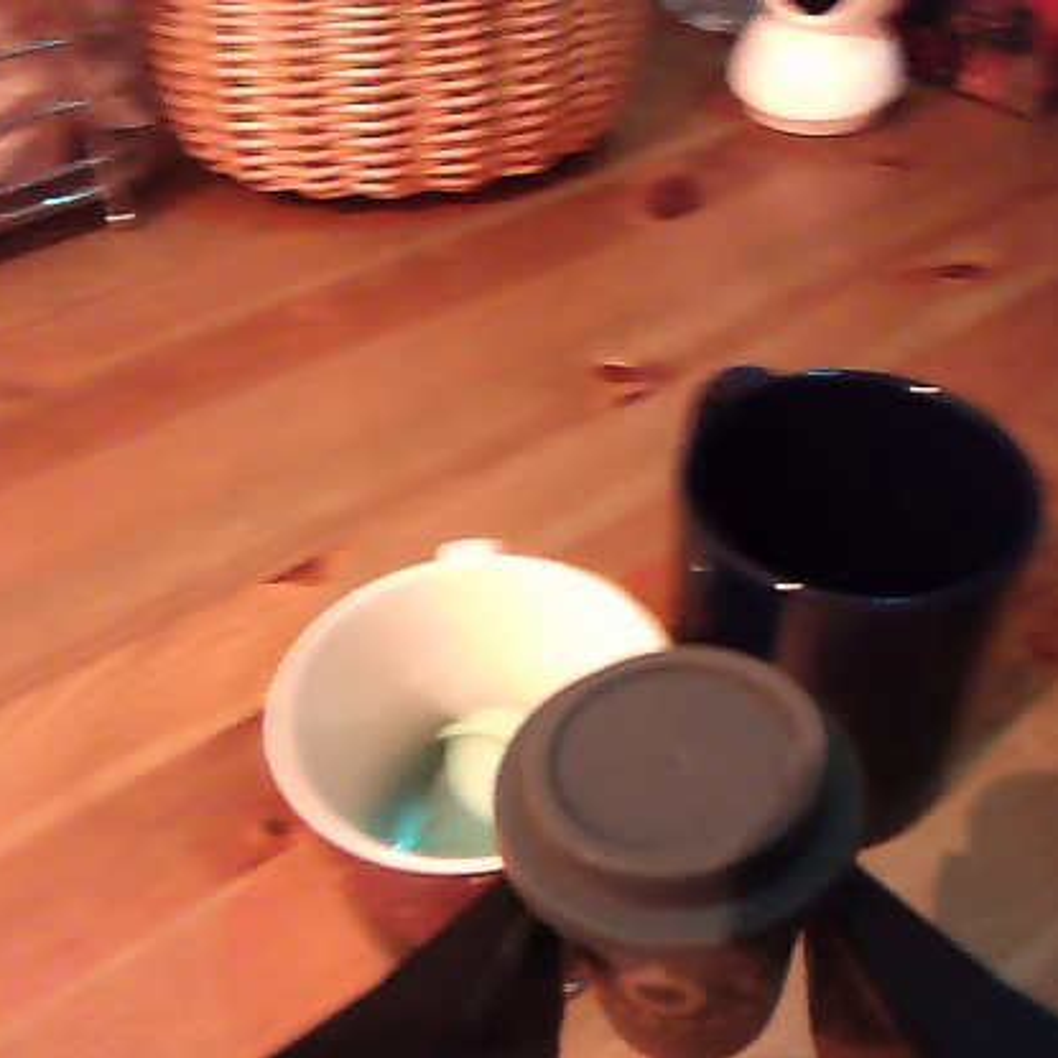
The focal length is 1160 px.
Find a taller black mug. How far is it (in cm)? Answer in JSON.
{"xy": [860, 511], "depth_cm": 31.1}
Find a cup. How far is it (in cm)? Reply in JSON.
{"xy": [401, 694], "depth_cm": 27.8}
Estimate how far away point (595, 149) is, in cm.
57.3
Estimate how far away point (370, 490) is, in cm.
39.9
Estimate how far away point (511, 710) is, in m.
0.291
